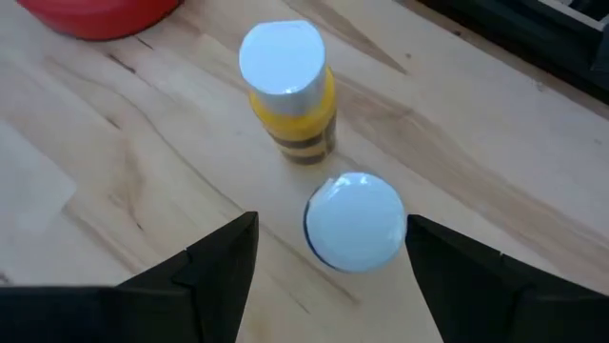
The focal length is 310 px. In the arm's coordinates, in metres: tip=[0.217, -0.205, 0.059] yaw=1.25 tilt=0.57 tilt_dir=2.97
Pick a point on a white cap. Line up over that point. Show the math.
White cap: pixel (355, 221)
Spot straight below the gripper: (335, 225)
Gap right in the image ≈ 0.005 m
Gap up in the image ≈ 0.001 m
Image right, in the arm's axes = (cos(yaw), sin(yaw)) = (cos(1.25), sin(1.25)) = (0.315, 0.949)
Image up, in the arm's axes = (-sin(yaw), cos(yaw)) = (-0.949, 0.315)
Move = gap right × image right + gap up × image up = 0.005 × (0.315, 0.949) + 0.001 × (-0.949, 0.315) = (0.001, 0.005) m
Target = tip + move = (0.217, -0.205) + (0.001, 0.005) = (0.218, -0.200) m
Length of the move = √(0.001² + 0.005²) = 0.005 m
Lined up before moving (within 0.02 m)? 0.005 < 0.02, so yes
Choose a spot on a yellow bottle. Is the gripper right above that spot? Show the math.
Yellow bottle: pixel (284, 90)
Spot straight below the gripper: (335, 225)
Gap right in the image ≈ -0.014 m
Gap up in the image ≈ 0.039 m
Image right, in the arm's axes = (cos(yaw), sin(yaw)) = (cos(1.25), sin(1.25)) = (0.315, 0.949)
Image up, in the arm's axes = (-sin(yaw), cos(yaw)) = (-0.949, 0.315)
Move = gap right × image right + gap up × image up = -0.014 × (0.315, 0.949) + 0.039 × (-0.949, 0.315) = (-0.041, -0.001) m
Target = tip + move = (0.217, -0.205) + (-0.041, -0.001) = (0.176, -0.206) m
Length of the move = √((-0.041)² + (-0.001)²) = 0.041 m
Lined up (within 0.02 m)? 0.041 ≥ 0.02, so no
